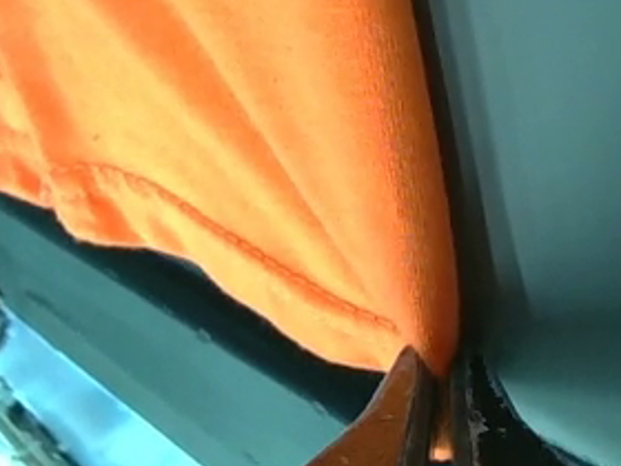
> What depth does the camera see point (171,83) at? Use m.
The depth is 0.157 m.
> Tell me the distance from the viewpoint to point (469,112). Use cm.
Depth: 10.4 cm.
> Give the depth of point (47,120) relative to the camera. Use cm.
It's about 20.8 cm away.
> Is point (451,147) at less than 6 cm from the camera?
No.
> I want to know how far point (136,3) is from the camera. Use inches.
Maybe 6.0 in.
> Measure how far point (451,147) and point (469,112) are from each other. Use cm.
Straight line: 0.9 cm.
